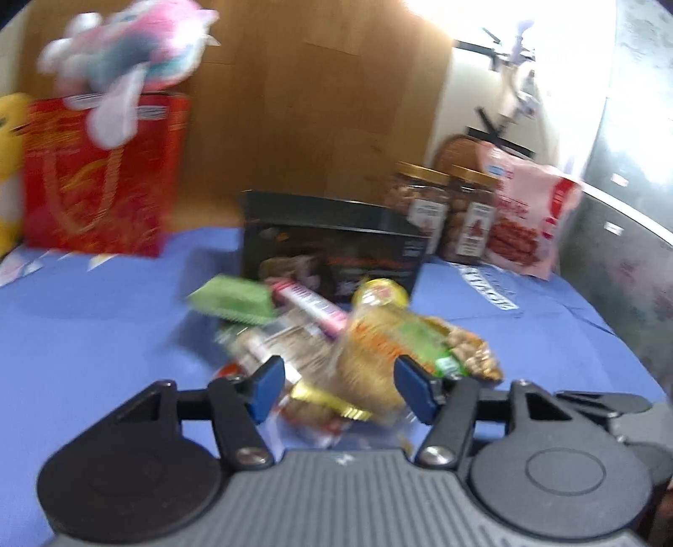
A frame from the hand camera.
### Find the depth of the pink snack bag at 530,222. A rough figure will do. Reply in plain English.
Around 51 cm.

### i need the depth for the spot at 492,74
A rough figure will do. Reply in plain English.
46 cm or so.

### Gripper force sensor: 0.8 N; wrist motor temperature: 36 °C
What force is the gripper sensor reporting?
0.8 N

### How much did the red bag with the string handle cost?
I can't tell its price from the photo.

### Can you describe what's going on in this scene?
A gripper with blue-padded fingertips is facing a table with a blue cover. A pile of packaged snacks sits in front of a black container, with jars and a pink bag behind it to the right. On the left is a red bag with a colorful plush toy above it.

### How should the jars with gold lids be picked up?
Grip firmly around the body, keeping it upright.

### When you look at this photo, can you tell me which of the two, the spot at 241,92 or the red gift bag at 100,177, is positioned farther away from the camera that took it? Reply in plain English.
The spot at 241,92, by depth.

